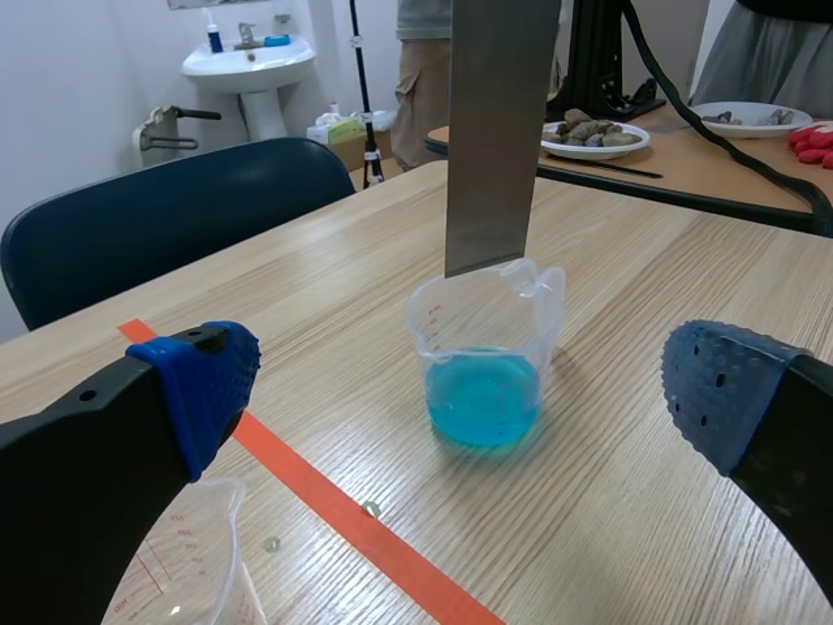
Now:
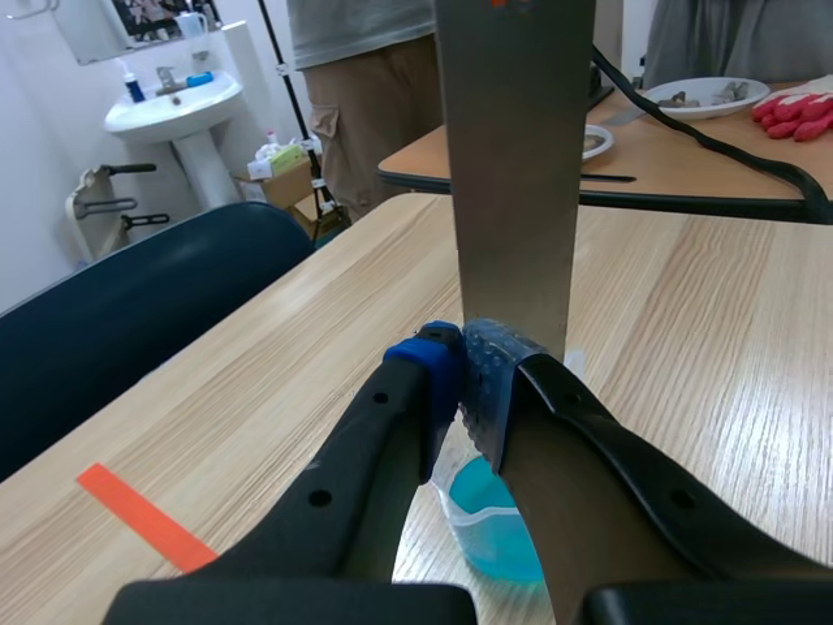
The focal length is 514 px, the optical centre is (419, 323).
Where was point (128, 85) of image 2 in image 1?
[210, 35]
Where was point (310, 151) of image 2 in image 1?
[368, 124]
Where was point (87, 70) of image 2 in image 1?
[176, 15]
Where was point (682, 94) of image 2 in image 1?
[728, 114]
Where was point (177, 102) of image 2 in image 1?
[252, 58]
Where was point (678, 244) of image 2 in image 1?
[684, 233]
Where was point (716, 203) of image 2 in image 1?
[730, 206]
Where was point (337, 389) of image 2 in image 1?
[352, 296]
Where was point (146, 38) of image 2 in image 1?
out of view
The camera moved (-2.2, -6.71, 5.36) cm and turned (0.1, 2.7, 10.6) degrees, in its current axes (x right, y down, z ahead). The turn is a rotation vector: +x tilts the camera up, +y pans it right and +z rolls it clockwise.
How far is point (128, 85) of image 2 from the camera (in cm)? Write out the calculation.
Same point in image 1: (210, 35)
Lens distortion: small
Corrected for the turn = (210, 35) rotated by (-0.1, -2.7, -10.6) degrees = (131, 76)
Shift in y = 76 - 85 = -9 px, too small to triangulate
Depth ≈ 211.0 cm
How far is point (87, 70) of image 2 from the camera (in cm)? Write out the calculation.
Same point in image 1: (176, 15)
Lens distortion: small
Corrected for the turn = (176, 15) rotated by (-0.1, -2.7, -10.6) degrees = (92, 62)
Shift in y = 62 - 70 = -8 px, too small to triangulate
Depth ≈ 201.9 cm
